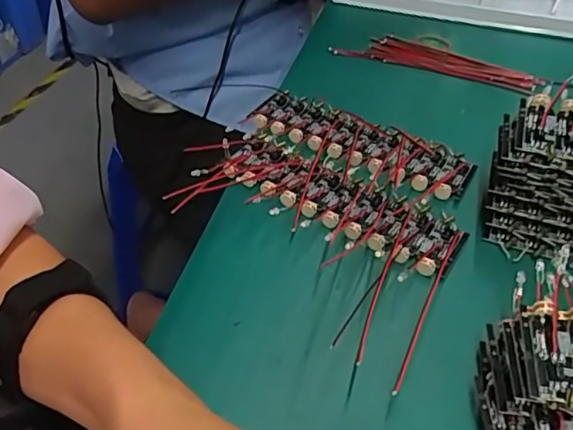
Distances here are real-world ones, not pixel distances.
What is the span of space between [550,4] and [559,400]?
1.524 feet

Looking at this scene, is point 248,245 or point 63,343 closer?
point 63,343

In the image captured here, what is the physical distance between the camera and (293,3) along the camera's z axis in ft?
2.17

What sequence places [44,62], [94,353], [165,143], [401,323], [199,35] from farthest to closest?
[44,62] > [165,143] > [199,35] > [401,323] > [94,353]

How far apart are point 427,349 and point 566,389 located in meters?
0.07

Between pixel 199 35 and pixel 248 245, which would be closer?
pixel 248 245

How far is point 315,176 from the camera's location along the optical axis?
1.178 ft

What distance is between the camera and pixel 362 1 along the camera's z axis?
1.825 ft

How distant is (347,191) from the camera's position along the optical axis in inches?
13.80

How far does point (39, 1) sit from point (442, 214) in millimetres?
2037

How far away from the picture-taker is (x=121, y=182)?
0.88 m

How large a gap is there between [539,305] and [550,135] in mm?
106

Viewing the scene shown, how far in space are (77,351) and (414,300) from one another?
182mm

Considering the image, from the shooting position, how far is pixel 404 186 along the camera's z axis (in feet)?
1.16

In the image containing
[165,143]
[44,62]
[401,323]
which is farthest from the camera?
[44,62]

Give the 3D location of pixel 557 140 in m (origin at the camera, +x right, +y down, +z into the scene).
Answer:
(0.146, -0.040, 0.297)

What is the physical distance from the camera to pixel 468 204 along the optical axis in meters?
0.35

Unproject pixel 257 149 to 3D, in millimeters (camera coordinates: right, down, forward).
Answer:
(-21, -46, 377)

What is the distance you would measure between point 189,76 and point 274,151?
0.31 m

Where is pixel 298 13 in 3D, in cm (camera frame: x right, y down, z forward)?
(1.5, -25.6, 67.6)

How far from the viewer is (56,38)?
2.167 feet

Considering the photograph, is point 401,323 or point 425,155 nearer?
point 401,323

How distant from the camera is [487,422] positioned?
0.796ft
